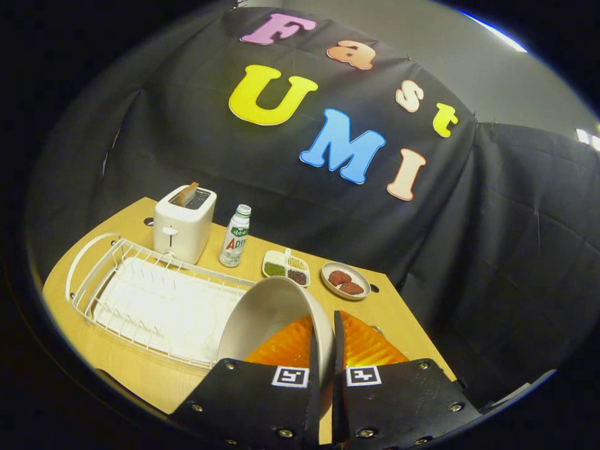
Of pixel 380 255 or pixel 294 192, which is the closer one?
pixel 294 192

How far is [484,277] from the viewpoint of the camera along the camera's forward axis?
0.66 meters

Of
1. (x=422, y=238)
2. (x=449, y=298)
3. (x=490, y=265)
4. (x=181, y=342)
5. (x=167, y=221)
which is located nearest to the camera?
(x=181, y=342)

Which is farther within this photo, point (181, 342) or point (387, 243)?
point (387, 243)

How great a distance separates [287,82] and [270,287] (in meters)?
0.90

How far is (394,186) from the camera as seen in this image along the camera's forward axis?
3.144 ft

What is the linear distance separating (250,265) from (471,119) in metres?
1.68

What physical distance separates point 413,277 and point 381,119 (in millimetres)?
1041

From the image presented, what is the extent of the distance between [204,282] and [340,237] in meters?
0.72

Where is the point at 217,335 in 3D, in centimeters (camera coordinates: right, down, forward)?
(-16.7, 23.6, 31.4)

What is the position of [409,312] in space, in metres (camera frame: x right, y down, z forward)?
(0.379, 0.356, 0.587)

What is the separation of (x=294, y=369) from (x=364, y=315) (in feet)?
1.83

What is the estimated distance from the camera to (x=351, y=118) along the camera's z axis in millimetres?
789

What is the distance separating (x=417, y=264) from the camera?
3.520 feet

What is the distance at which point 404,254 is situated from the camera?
1.10 meters

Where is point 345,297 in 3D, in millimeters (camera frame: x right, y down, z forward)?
(134, 253, 578)

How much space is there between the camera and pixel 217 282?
1.498 ft

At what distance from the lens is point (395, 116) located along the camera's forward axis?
813 millimetres

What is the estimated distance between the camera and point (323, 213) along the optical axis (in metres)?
0.94

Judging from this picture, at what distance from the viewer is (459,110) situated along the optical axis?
2.723 ft

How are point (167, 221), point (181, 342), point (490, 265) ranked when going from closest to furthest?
point (181, 342) → point (167, 221) → point (490, 265)

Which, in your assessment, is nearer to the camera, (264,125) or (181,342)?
(181,342)

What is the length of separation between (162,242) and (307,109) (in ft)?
2.52
